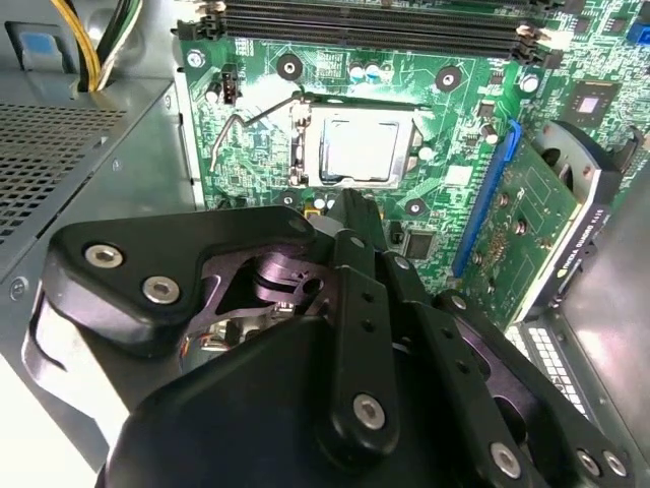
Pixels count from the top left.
The camera sees the cpu seen at <361, 147> at a depth of 0.20 m.
The camera sees the point at <596, 177> at a depth of 0.14 m.
The camera sees the point at <92, 233> at a depth of 0.08 m.
The camera sees the point at <419, 228> at a depth of 0.24 m.
The camera sees the point at <263, 341> at a depth of 0.08 m.
The camera sees the point at <225, 331> at a depth of 0.25 m.
